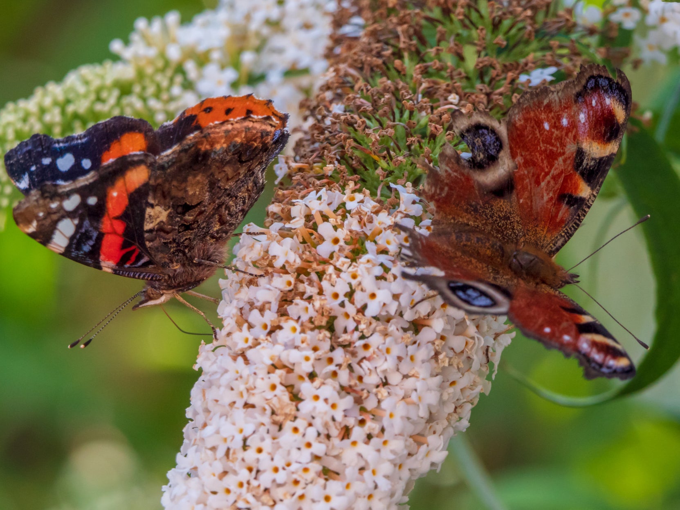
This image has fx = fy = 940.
Given point (134,189) and point (179,52), return the one farther from the camera. Use a full sentence. -> Between point (134,189) and point (179,52), the more distant from the lens is point (179,52).
Report the depth value at the peacock butterfly at (527,211). Give it in cm. Use a full sentence. -> Measured from the camera, the peacock butterfly at (527,211) is 14.6 centimeters away.
Quick one: depth of point (638,170) (cm)? Use a full sentence. -> In camera coordinates, point (638,170) has a depth of 15.5 centimeters.
Compute the depth of point (387,120) in camera coordinates. Give it in cm. Use a full sentence. -> The depth of point (387,120) is 14.5 centimeters.
Distance of the peacock butterfly at (527,211) relative to point (134,189) (cm)? Use a full sentence. -> Between point (134,189) and the peacock butterfly at (527,211), the distance is 6.0 centimeters.
